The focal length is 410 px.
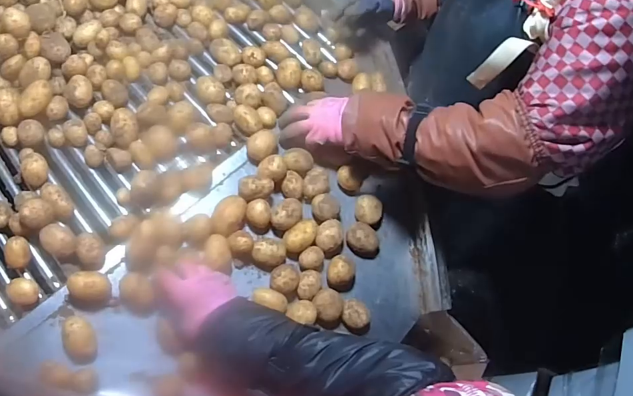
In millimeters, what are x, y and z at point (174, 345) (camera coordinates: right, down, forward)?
(-190, 214, 533)

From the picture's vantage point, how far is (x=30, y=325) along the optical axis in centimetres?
47.8

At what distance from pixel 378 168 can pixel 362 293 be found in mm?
233

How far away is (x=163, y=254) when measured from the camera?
0.557 m

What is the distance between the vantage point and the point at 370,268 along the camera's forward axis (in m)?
0.704

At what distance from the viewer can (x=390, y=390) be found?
1.101 feet

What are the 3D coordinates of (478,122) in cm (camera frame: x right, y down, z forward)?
(20.4, -8.6, 47.5)

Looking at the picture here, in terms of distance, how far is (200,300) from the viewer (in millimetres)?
499

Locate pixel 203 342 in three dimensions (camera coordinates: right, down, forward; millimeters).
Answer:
(-138, 191, 499)

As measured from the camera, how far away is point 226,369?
48.7cm

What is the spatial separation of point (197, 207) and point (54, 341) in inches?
11.93

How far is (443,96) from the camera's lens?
0.633 meters

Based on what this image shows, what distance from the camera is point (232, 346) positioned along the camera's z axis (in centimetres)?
47.3

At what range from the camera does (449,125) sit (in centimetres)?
51.1
